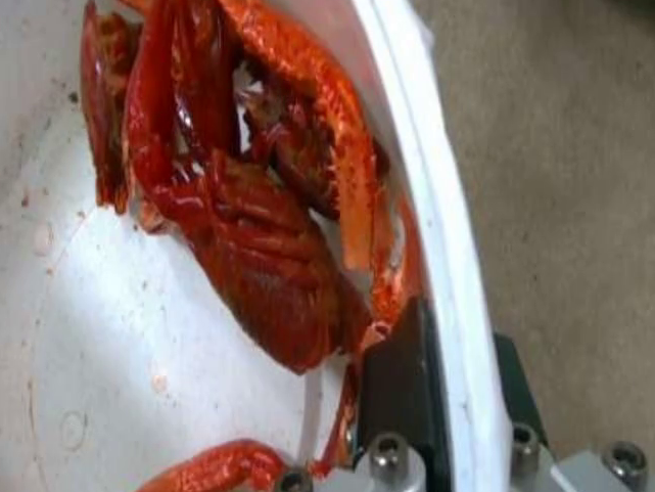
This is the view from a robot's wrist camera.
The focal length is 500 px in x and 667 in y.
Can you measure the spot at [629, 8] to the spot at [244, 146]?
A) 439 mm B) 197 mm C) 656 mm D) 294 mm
C
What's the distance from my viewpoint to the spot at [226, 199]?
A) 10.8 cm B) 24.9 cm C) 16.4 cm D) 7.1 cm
C
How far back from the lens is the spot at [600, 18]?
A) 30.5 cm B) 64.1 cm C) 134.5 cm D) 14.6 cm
B
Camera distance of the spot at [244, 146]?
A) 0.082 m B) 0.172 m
B
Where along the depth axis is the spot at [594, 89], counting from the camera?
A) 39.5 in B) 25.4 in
B
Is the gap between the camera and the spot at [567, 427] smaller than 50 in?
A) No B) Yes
B
